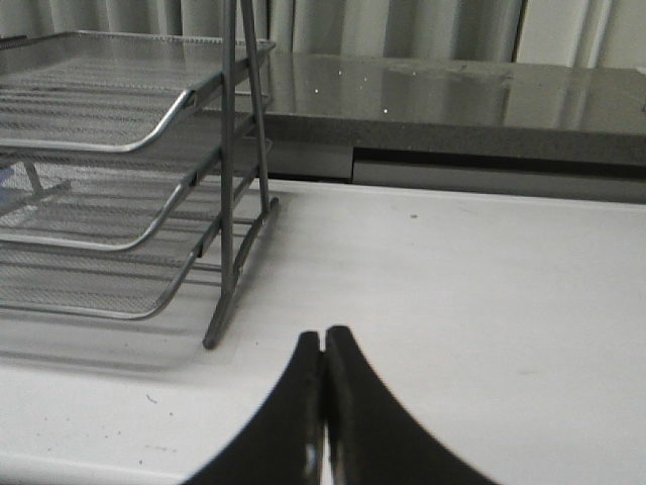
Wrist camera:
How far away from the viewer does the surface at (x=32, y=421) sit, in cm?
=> 32.4 cm
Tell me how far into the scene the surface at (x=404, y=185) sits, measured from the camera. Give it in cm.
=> 69.6 cm
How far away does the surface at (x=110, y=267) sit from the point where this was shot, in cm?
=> 47.1 cm
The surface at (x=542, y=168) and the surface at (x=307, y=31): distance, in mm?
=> 688 mm
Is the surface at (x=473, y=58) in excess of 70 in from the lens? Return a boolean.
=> false
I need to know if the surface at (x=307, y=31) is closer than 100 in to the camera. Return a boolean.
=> true
